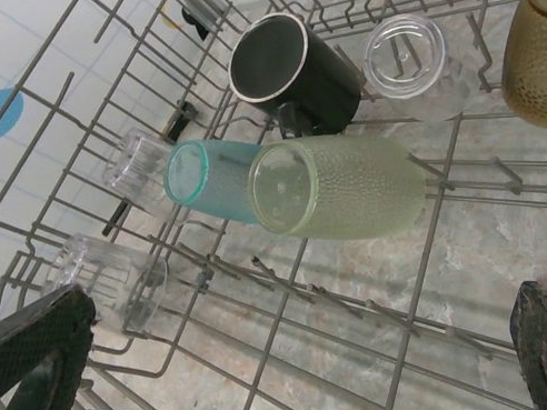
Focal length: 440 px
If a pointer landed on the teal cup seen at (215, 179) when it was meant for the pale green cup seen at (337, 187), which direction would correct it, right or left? right
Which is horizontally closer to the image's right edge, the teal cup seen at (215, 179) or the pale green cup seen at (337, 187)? the pale green cup
